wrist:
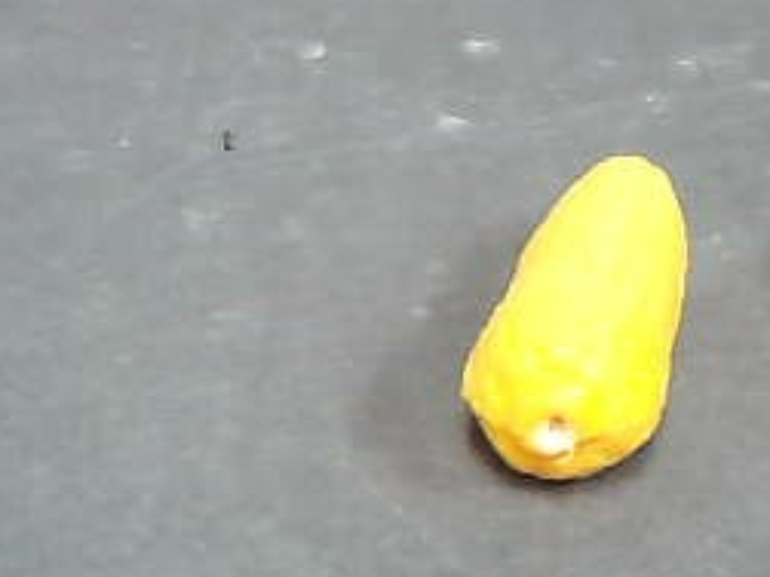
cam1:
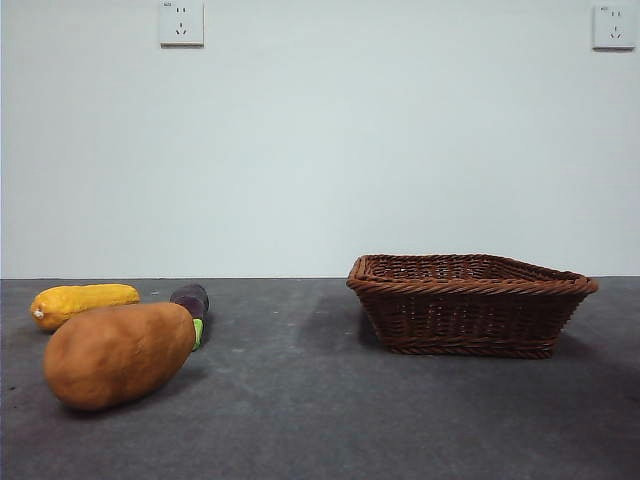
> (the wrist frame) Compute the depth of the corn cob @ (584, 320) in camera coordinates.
I'd say 30.7 cm.
